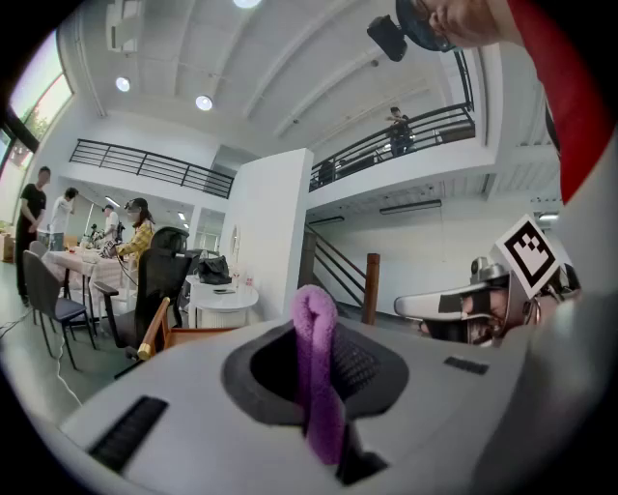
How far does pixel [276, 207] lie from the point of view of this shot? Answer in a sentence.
The camera is separated from pixel [276, 207] by 131.4 centimeters.
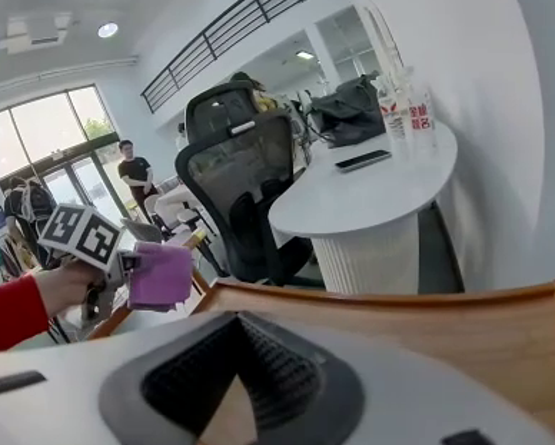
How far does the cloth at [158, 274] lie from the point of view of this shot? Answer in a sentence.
The camera is separated from the cloth at [158, 274] by 37.0 centimeters.
